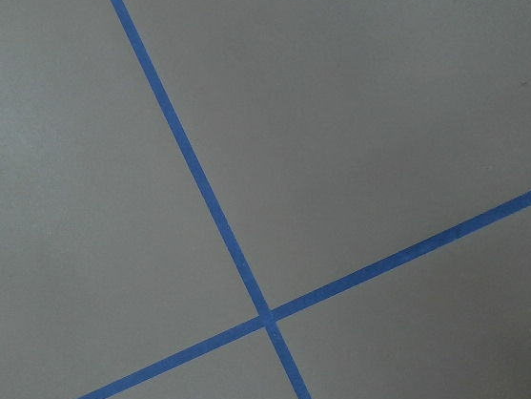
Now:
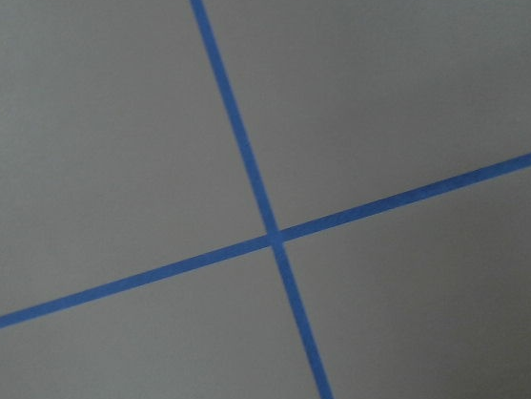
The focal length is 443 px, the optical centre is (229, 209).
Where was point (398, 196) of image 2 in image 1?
[382, 261]
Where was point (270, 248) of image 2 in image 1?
[263, 329]
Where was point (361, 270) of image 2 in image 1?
[357, 340]
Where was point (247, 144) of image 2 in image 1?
[227, 230]
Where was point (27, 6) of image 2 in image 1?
[9, 129]
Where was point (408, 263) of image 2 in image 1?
[403, 328]
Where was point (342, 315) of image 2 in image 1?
[346, 388]
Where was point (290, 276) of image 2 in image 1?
[287, 354]
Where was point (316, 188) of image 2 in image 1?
[300, 264]
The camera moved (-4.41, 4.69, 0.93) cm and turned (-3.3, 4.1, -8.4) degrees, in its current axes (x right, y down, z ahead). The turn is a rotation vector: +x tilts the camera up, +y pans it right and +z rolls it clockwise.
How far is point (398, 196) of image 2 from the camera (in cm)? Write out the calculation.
In image 1: (382, 261)
Lens distortion: small
Without the rotation = (382, 261) rotated by (3.3, -4.1, 8.4) degrees = (340, 253)
Disparity in x = 340 - 398 = -58 px
Pixels from centre = 340 - 229 = 111 px
Depth = (focal length * move right - pixels from centre * move ahead) / disparity = (443 * (-4.41) - 111 * 0.93) / (-58) = (-1953.63 - 103.23) / (-58) = -2056.86 / (-58) = 35.5 cm
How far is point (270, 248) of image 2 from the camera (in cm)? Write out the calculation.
In image 1: (263, 329)
Lens distortion: small
Without the rotation = (263, 329) rotated by (3.3, -4.1, 8.4) degrees = (215, 303)
Disparity in x = 215 - 270 = -55 px
Pixels from centre = 215 - 229 = -14 px
Depth = (focal length * move right - pixels from centre * move ahead) / disparity = (443 * (-4.41) - (-14) * 0.93) / (-55) = (-1953.63 - (-13.02)) / (-55) = -1940.61 / (-55) = 35.3 cm
